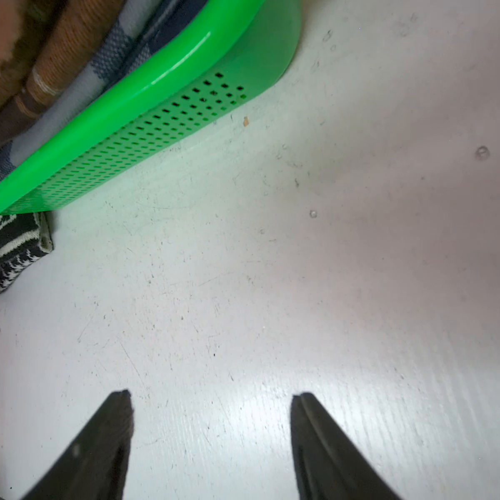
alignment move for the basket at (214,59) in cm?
left by 0.2, up by 10.0
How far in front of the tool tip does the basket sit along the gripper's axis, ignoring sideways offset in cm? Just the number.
6.0
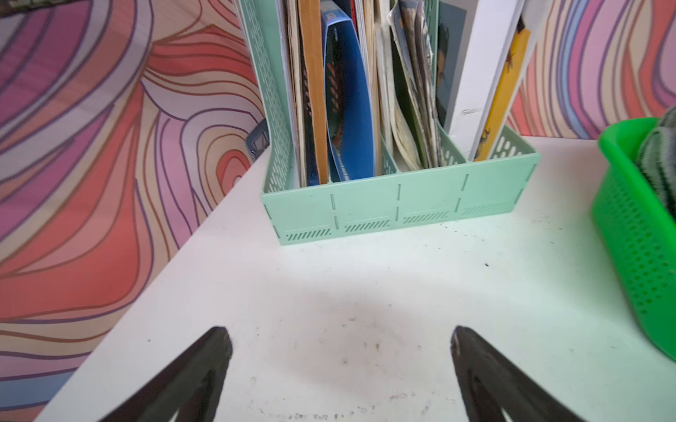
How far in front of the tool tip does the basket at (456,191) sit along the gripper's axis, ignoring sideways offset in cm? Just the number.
20.4
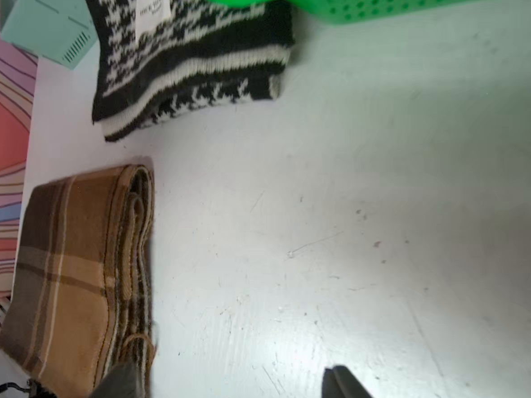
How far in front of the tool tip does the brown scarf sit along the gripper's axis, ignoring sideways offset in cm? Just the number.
17.1
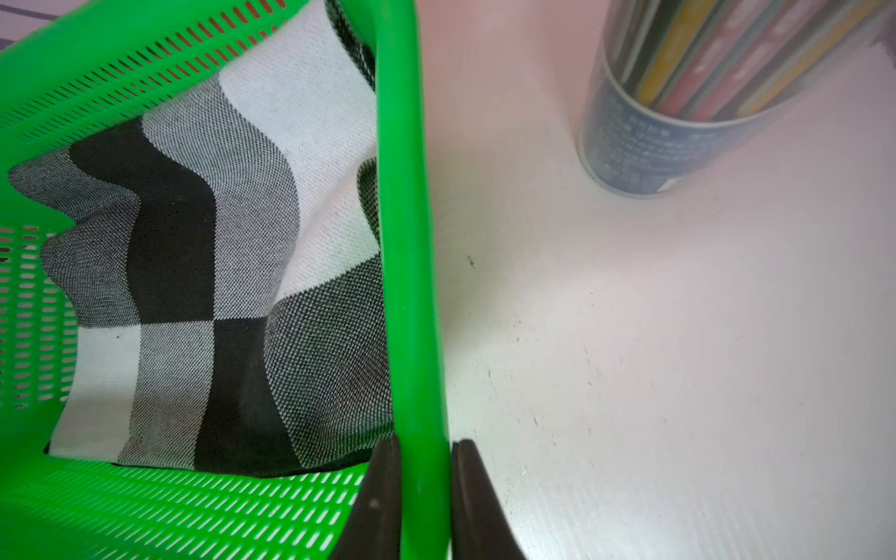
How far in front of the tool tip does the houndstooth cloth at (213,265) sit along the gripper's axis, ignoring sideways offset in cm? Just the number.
12.7
